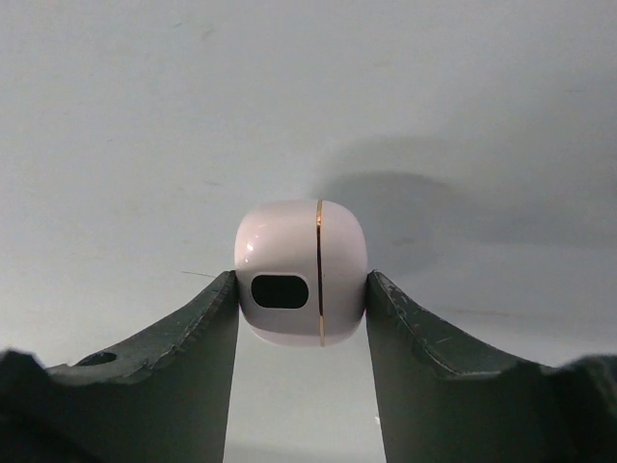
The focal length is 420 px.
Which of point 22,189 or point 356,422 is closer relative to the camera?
point 22,189

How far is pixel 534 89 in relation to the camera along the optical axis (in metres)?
0.146

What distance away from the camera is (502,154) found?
15.4 cm

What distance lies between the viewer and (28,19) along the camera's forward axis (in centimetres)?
14.7

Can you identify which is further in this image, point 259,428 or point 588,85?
point 259,428

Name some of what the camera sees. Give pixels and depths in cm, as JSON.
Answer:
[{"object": "white charging case", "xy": [301, 272], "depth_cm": 13.3}]

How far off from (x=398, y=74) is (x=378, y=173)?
3.6 centimetres

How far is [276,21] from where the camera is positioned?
5.62 inches

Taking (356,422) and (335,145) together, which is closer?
(335,145)

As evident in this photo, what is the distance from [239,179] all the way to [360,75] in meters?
0.059

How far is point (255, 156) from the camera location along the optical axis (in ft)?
0.523

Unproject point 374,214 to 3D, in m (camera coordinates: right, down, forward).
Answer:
(0.026, -0.007, 0.165)

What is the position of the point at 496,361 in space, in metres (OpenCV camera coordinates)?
(0.033, 0.023, 0.072)

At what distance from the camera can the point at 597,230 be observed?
0.162m

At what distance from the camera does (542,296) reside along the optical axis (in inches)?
6.81

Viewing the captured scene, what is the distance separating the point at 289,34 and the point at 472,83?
0.067m

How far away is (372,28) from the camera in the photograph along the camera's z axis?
0.142 meters

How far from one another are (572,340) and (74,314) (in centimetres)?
22.3
